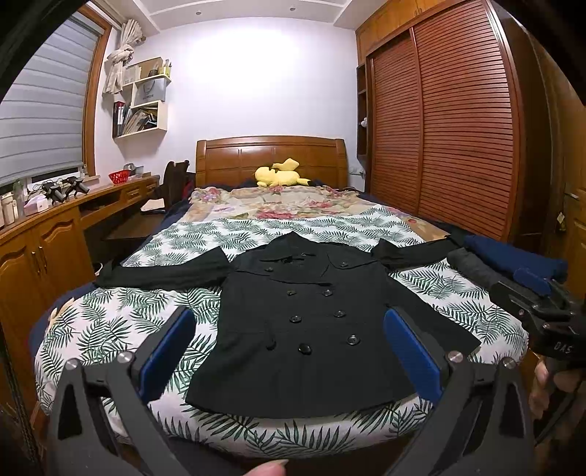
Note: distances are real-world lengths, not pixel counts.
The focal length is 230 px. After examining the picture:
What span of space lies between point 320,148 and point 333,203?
2.713 ft

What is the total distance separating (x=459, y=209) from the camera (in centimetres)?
92.4

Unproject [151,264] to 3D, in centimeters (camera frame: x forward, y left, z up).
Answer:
(67.2, 48.3, -7.1)

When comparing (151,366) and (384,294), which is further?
(384,294)

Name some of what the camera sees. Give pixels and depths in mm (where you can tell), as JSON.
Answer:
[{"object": "wooden desk", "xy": [55, 234]}, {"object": "slatted wardrobe", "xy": [458, 128], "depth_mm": 807}, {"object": "yellow plush toy", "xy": [278, 176], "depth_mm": 1891}, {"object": "black double-breasted coat", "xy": [304, 330], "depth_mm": 411}, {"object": "leaf-print bedspread", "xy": [110, 322], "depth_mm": 364}]

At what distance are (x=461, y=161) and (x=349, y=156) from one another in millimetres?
1502

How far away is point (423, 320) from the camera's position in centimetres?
38.7

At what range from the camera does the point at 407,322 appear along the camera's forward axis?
9.4cm

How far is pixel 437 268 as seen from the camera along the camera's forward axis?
2.105 feet

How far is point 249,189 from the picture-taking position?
1.770 m

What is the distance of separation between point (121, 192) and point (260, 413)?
1.725 meters

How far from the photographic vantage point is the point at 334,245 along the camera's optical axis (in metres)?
0.776

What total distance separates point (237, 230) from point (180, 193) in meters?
0.869

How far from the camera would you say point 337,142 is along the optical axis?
2.126m

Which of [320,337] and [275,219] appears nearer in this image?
[320,337]

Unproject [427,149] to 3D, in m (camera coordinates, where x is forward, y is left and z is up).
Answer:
(1.094, -0.827, 0.568)

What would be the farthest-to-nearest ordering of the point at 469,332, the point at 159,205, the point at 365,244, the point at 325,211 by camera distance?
the point at 159,205, the point at 325,211, the point at 365,244, the point at 469,332

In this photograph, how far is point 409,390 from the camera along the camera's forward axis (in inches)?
9.92
